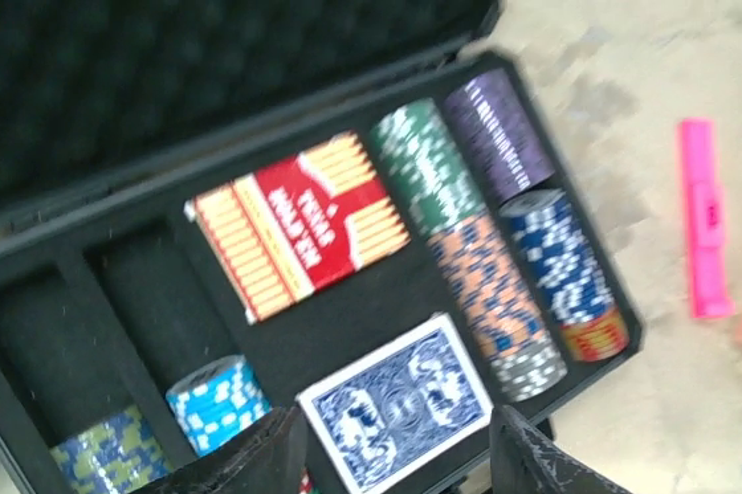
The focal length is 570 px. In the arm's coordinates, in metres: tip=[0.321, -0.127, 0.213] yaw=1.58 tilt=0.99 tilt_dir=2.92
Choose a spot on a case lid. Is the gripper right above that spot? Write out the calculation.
Case lid: pixel (40, 99)
Spot straight below the gripper: (308, 405)
Offset right in the picture ≈ -0.123 m
Offset up in the picture ≈ 0.133 m
Picture right, in the arm's axes = (cos(yaw), sin(yaw)) = (cos(1.58), sin(1.58)) = (-0.009, 1.000)
Picture up, in the arm's axes = (-sin(yaw), cos(yaw)) = (-1.000, -0.009)
Move = offset right × picture right + offset up × picture up = -0.123 × (-0.009, 1.000) + 0.133 × (-1.000, -0.009) = (-0.132, -0.124) m
New position = tip + move = (0.321, -0.127) + (-0.132, -0.124) = (0.189, -0.251) m
Distance to move = √((-0.132)² + (-0.124)²) = 0.181 m
Lined up (within 0.02 m)? 0.181 ≥ 0.02, so no
